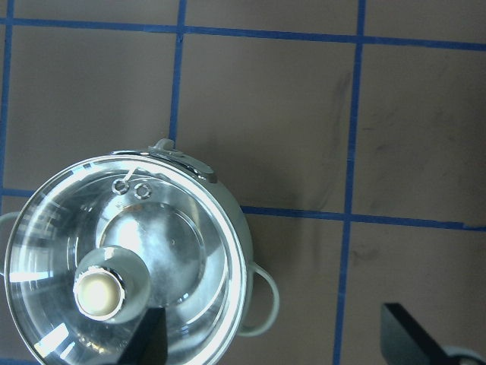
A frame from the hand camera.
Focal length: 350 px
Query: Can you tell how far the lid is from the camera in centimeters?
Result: 38.8 cm
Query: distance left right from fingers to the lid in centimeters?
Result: left 14.6 cm
